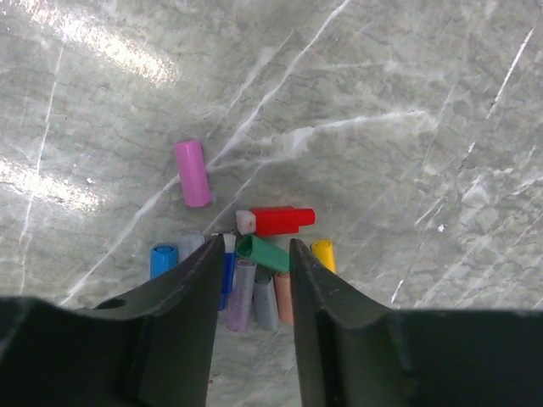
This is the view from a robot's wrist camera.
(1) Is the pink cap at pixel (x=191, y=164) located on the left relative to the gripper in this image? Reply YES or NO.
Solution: YES
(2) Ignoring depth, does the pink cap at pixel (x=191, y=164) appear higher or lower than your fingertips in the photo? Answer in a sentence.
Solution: In the photo, the pink cap at pixel (x=191, y=164) appears higher than the fingertips.
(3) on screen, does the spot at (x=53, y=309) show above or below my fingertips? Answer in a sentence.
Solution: In the frame, the spot at (x=53, y=309) is below the fingertips.
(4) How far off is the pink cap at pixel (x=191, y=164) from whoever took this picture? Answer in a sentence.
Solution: The camera is 0.152 m from the pink cap at pixel (x=191, y=164).
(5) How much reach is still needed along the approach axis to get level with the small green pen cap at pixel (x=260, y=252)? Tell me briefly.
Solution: 0.007 m along the approach axis.
